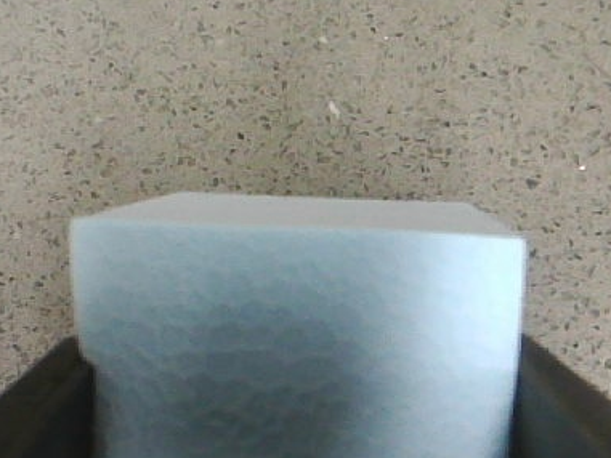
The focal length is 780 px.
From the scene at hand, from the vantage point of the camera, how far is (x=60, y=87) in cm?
27.4

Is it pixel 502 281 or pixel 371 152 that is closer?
pixel 502 281

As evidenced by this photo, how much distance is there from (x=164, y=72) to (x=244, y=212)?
0.538 feet

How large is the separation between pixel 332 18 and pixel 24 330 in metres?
0.145

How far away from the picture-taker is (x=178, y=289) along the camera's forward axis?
10.0cm

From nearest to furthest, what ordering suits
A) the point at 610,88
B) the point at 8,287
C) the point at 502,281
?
the point at 502,281
the point at 610,88
the point at 8,287

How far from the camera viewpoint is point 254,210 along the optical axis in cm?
12.1

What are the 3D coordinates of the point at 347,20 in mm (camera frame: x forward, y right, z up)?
(261, 14, 70)

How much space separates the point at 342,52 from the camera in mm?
259

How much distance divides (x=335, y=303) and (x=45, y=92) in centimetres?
20.7

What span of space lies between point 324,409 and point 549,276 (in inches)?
5.94

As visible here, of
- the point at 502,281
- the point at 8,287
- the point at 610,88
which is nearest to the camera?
the point at 502,281

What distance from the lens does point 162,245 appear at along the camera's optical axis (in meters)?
0.100

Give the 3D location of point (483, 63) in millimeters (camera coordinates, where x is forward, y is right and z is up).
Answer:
(250, 57, 53)

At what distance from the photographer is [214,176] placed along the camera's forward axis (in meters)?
0.258

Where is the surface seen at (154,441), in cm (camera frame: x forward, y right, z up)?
(10.3, -2.0, -2.8)

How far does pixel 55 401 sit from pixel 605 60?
20.7cm

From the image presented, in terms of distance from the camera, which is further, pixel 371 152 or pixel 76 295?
pixel 371 152

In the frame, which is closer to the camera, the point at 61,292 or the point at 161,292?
the point at 161,292

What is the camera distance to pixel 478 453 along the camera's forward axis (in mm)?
102

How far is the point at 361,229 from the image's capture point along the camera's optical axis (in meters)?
0.098

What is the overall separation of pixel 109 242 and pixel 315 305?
0.027m

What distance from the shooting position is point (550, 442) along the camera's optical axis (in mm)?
93
